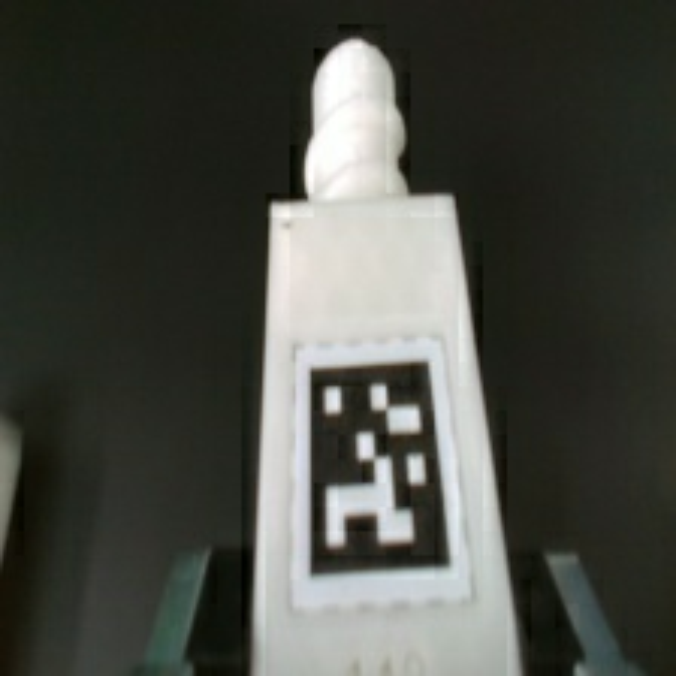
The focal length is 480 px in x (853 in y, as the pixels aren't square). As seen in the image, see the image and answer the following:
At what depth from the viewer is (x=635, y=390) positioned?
161mm

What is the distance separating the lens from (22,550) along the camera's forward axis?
0.174m

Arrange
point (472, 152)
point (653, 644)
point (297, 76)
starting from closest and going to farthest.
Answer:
point (653, 644) → point (472, 152) → point (297, 76)

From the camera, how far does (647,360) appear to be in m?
0.163

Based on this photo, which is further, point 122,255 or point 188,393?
point 122,255

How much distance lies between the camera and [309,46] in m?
0.222

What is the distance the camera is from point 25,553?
174 mm

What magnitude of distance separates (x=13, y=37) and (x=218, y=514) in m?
0.198

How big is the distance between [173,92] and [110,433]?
0.096 m

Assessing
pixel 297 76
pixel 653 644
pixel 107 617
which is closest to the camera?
pixel 653 644

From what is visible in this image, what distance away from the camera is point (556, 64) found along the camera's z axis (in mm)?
202

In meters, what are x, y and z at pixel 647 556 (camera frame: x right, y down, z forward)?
(0.094, 0.039, 0.147)

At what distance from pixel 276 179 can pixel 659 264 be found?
5.82 inches

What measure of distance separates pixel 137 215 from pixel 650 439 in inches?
7.98

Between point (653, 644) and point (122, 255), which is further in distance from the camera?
point (122, 255)

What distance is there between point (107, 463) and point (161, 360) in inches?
1.12

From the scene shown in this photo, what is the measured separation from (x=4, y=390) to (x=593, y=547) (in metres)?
0.221

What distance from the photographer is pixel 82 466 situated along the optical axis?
0.591 feet

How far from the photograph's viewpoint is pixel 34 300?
20.3cm

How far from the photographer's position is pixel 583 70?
199 millimetres

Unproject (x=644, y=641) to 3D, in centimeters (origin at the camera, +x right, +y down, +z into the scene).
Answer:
(9.0, 5.2, 14.2)

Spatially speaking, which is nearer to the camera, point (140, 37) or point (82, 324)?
point (82, 324)

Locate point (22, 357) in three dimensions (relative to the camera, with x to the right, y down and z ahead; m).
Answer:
(-0.131, 0.006, 0.196)
